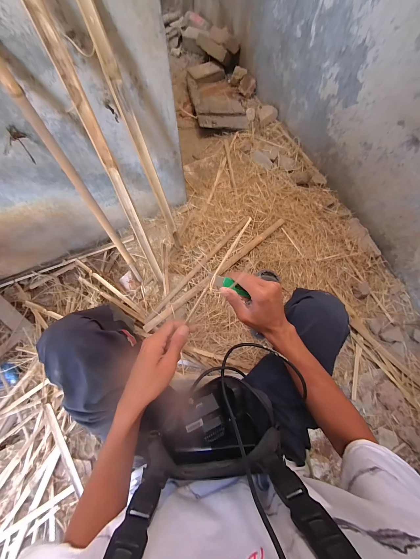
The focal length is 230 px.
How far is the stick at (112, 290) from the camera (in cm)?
99.0
